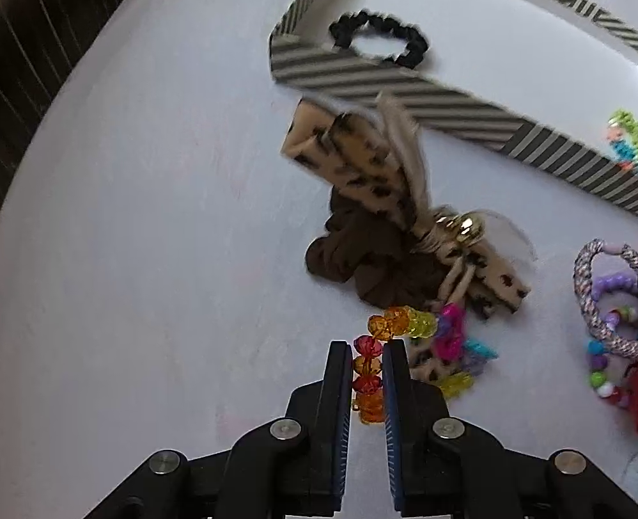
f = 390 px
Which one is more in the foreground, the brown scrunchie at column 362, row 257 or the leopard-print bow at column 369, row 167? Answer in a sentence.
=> Measured from the camera, the closer of the brown scrunchie at column 362, row 257 and the leopard-print bow at column 369, row 167 is the leopard-print bow.
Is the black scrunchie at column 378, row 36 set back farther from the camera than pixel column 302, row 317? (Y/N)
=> Y
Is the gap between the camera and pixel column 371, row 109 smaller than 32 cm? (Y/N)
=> Y
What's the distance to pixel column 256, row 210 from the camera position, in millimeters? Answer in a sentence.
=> The z-distance from the camera to pixel column 256, row 210 is 190 mm.
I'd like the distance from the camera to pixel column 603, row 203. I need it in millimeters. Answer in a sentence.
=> Along the camera's viewing axis, pixel column 603, row 203 is 211 mm out.
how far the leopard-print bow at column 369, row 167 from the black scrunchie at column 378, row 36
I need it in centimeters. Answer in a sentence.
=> The distance from the leopard-print bow at column 369, row 167 to the black scrunchie at column 378, row 36 is 16.1 cm.
